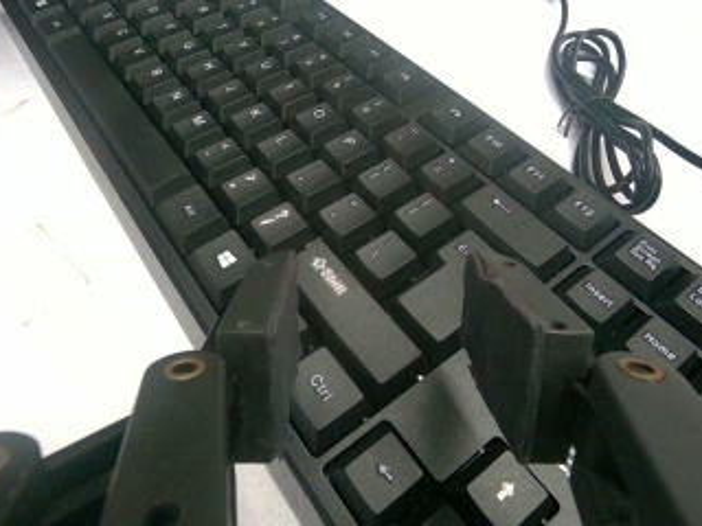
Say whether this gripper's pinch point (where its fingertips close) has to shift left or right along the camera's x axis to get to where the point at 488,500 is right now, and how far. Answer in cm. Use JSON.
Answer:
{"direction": "right", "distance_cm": 2.4}

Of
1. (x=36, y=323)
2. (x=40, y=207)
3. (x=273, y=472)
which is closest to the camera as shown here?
(x=273, y=472)

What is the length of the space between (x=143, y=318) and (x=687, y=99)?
253mm

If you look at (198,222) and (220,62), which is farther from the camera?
(220,62)

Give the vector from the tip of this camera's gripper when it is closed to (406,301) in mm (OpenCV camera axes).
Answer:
(9, 4, 18)

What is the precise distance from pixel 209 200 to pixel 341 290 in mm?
54

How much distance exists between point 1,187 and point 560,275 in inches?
7.97

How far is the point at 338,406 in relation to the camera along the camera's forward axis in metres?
0.115

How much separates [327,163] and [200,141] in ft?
0.152

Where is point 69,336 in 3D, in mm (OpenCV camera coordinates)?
(-87, 23, 144)

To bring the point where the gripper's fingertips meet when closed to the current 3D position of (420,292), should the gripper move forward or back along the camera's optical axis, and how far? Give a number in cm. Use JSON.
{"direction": "forward", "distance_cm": 1.9}

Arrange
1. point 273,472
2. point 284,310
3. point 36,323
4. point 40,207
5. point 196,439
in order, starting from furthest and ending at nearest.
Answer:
point 40,207 → point 36,323 → point 273,472 → point 284,310 → point 196,439

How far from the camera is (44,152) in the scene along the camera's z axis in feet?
0.626

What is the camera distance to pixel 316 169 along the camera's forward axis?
0.519 feet

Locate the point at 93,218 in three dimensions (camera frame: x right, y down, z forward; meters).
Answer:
(-0.094, -0.016, 0.171)

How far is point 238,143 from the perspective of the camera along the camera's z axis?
0.173 meters

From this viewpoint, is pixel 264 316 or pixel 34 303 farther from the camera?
pixel 34 303

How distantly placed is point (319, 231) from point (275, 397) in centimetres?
8.1

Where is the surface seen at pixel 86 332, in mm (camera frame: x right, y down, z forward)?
(-82, 21, 145)

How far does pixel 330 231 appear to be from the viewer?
0.145 metres

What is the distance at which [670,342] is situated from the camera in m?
0.124

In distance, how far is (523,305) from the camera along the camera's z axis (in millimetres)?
77

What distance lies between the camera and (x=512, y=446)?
3.07 inches

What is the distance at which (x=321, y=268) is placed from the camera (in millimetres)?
137

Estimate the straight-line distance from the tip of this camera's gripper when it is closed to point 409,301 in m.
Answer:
0.020

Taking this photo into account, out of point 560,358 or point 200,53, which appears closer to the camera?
point 560,358

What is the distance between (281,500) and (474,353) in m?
0.064
